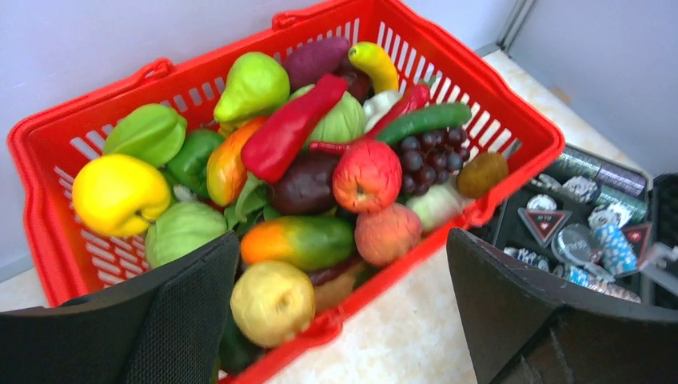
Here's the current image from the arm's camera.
- Assuming x increases rightward, does the red basket @ (85,262) have a larger x-coordinate than the image's centre pixel?
= no
- Sliding the cabbage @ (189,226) straight sideways out of the frame, which way is the longer trip, right or left?
= right
- If a horizontal line swept up the image from its bottom edge, which would it touch first, the cabbage or the red chili @ (272,148)?
= the cabbage
- From the camera's view, if a tape measure were pulled out from the gripper to reach the cabbage, which way would it extend, right or left?
= left
